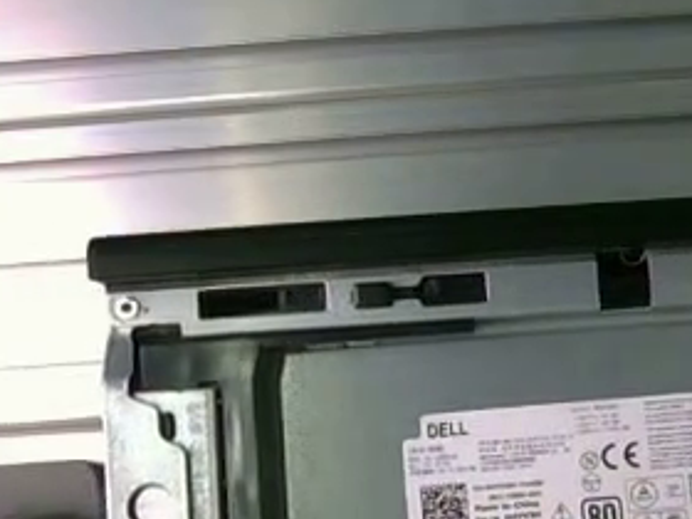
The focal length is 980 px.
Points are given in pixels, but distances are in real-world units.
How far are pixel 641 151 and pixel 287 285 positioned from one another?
0.698 feet

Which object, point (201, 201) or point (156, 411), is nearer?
point (156, 411)

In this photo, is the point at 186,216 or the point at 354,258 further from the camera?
the point at 186,216

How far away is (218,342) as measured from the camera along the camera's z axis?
212 millimetres

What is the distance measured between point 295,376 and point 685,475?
0.289ft

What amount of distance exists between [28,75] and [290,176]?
111 mm

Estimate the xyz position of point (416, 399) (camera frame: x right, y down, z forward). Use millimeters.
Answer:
(15, 30, 212)

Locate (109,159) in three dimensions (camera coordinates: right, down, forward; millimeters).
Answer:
(-90, -37, 402)

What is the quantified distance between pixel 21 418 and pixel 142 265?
8.00 inches

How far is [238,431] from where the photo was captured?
0.21 m

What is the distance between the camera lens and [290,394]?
21.5 cm

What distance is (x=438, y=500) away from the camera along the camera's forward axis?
207 millimetres

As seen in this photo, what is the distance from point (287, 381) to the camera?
216mm

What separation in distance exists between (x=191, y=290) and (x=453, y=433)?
0.06 meters

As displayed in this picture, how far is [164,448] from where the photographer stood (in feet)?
0.67

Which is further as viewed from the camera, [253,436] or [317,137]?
[317,137]

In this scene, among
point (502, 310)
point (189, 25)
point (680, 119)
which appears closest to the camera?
point (502, 310)

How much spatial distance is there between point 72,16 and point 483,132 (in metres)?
0.17

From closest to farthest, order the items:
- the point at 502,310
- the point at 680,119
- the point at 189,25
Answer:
the point at 502,310, the point at 680,119, the point at 189,25

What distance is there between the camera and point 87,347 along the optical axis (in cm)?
38.9

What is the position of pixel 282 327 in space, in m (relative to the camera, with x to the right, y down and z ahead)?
(-0.013, 0.015, 0.209)

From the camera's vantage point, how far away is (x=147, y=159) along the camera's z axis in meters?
0.40

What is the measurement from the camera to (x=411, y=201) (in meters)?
0.38
